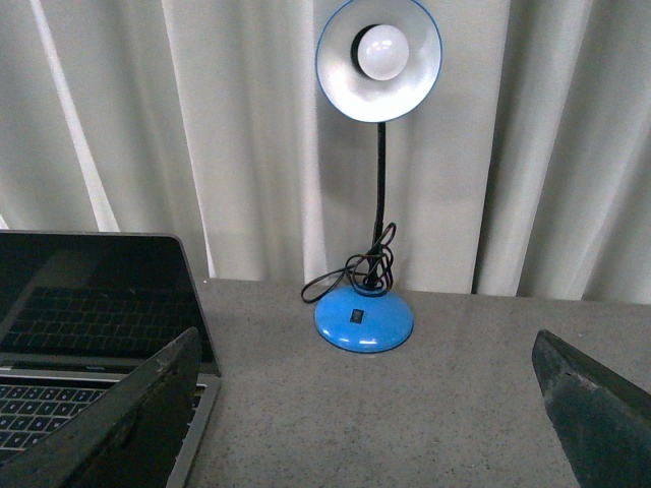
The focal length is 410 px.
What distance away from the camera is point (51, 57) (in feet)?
1.636

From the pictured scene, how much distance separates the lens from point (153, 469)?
0.079 m

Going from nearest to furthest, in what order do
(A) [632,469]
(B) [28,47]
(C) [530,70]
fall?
(A) [632,469]
(C) [530,70]
(B) [28,47]

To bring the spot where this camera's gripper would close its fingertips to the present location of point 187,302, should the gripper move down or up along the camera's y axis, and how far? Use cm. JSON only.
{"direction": "down", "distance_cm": 2.9}

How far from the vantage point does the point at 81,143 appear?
0.554 metres

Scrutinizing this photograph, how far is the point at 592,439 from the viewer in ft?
0.261

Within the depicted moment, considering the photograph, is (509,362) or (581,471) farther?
(509,362)

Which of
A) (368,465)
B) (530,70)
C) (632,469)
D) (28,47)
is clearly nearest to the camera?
(632,469)

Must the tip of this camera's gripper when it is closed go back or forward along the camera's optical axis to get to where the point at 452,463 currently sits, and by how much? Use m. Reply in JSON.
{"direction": "forward", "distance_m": 0.288}

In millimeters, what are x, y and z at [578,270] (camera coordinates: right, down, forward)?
(372, 32, 593)

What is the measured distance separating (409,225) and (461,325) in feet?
0.523

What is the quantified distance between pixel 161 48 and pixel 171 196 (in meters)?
0.224

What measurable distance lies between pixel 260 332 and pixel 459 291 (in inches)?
12.31

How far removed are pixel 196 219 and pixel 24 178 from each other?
26.7 cm

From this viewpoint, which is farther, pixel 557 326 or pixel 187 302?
pixel 557 326

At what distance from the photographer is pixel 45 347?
0.459 meters

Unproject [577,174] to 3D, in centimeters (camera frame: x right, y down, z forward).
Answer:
(34.0, -10.2, 54.4)

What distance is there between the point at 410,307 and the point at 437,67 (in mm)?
345

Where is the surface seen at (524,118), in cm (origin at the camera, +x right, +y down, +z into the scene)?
(24.8, -16.5, 50.4)

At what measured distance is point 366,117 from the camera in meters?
0.403

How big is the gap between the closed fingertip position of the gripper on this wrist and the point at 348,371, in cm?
40.8

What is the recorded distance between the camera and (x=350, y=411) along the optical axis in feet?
1.438

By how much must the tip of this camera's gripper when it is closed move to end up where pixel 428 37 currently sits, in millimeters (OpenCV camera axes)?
(84, -213, 260)

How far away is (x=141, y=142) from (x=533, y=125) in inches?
21.05

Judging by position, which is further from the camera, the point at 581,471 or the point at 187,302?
the point at 187,302

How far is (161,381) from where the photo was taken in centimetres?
7.9

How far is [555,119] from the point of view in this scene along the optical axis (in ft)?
1.608
